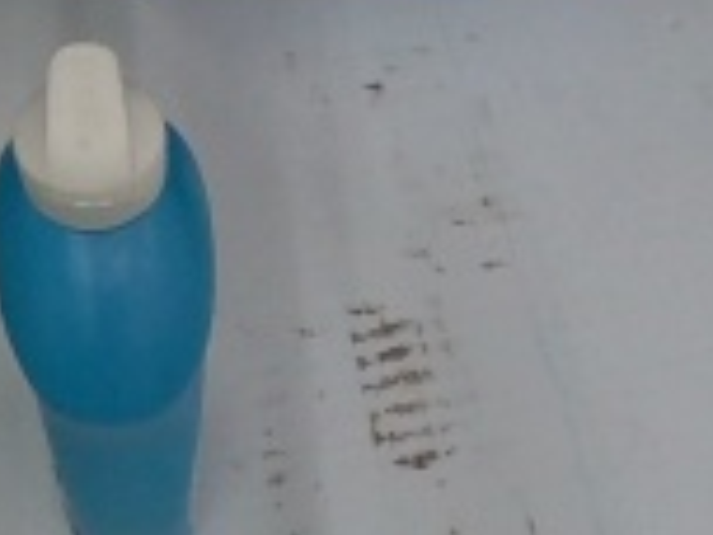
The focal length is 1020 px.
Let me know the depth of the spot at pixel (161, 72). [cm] 47.0 cm
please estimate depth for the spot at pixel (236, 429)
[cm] 38.7 cm
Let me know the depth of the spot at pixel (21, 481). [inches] 14.3 in
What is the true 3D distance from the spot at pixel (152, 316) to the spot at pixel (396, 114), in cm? 27.1 cm
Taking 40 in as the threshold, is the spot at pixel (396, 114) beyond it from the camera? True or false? False
